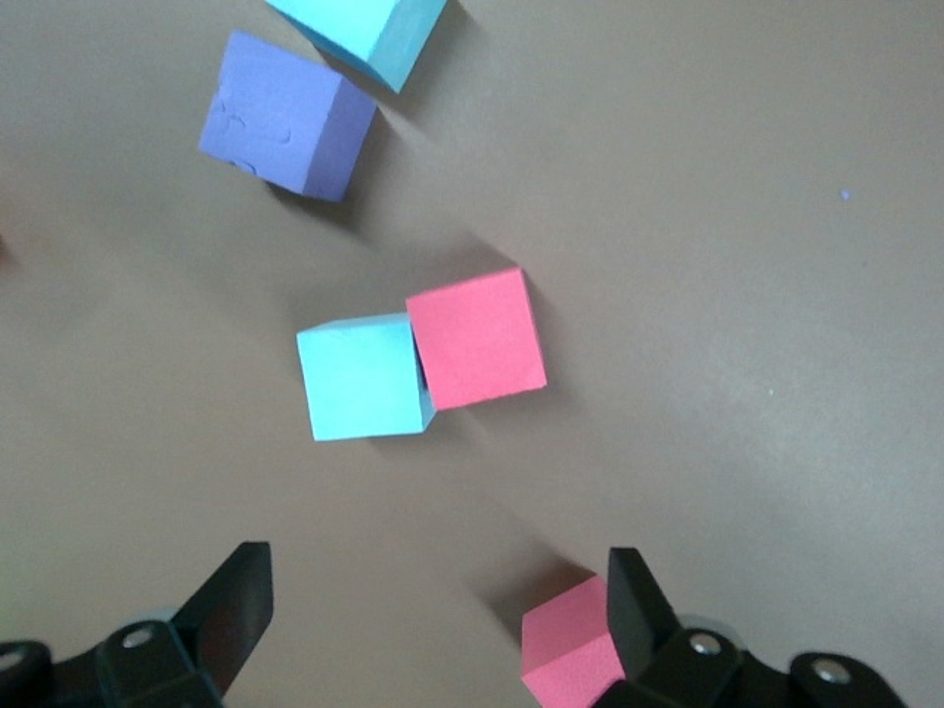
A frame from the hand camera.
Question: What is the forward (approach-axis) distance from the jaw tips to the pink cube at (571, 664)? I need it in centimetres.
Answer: 14.3 centimetres

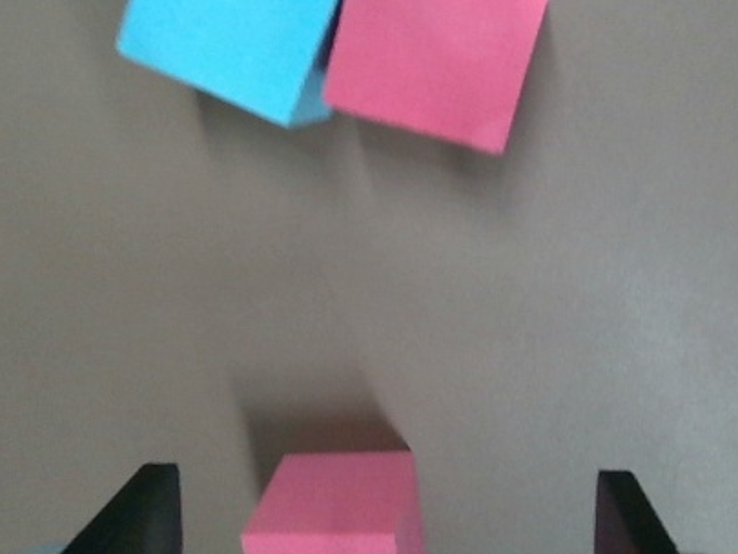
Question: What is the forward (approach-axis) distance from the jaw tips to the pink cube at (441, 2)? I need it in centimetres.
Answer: 5.7 centimetres

